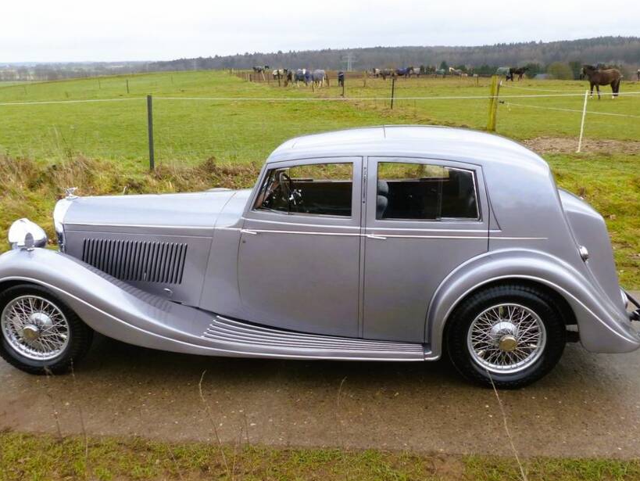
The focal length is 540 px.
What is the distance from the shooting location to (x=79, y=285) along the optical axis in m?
3.81

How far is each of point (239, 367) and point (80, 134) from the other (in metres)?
18.0

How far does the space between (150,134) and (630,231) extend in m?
8.42

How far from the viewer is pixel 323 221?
380 cm

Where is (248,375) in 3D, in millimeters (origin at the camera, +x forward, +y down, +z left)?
(4070, 1023, 544)

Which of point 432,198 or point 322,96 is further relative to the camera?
point 322,96

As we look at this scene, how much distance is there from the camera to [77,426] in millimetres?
3446

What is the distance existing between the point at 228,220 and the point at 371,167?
113 centimetres

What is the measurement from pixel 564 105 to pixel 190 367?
28.4 metres

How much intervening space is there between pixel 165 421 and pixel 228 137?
1504cm

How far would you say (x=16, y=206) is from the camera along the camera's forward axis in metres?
8.42

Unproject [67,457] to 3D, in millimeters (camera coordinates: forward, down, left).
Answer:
(3125, 1273, 1480)

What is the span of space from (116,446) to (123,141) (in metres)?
15.7

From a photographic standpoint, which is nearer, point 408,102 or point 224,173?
point 224,173

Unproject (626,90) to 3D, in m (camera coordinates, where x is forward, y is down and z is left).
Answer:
(37.34, -10.14, -20.72)

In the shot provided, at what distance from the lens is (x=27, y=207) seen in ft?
27.8

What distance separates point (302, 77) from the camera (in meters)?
50.2

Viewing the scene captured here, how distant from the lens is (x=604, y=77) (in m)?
31.1

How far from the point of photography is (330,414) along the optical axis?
359cm

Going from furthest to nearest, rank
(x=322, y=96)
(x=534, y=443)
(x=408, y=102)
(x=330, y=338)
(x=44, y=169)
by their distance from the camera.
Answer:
(x=322, y=96) → (x=408, y=102) → (x=44, y=169) → (x=330, y=338) → (x=534, y=443)

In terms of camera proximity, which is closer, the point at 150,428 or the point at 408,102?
the point at 150,428

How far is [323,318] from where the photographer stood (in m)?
3.95

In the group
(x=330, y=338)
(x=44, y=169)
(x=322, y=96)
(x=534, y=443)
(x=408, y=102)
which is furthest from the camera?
(x=322, y=96)
